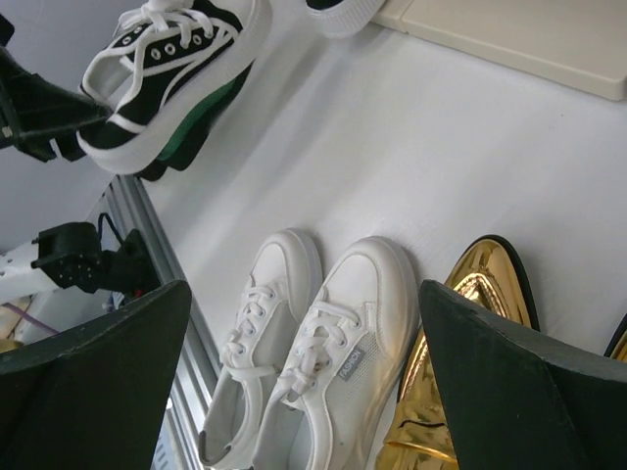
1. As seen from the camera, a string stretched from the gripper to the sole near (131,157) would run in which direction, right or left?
left
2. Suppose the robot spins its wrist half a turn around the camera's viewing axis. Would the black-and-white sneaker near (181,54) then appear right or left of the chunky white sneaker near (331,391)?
right
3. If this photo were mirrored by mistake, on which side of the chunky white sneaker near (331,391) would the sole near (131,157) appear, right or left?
right
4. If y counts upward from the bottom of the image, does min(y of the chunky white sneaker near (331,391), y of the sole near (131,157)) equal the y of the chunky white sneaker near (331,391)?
yes
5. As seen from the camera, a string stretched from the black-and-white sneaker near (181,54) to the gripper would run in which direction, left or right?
right
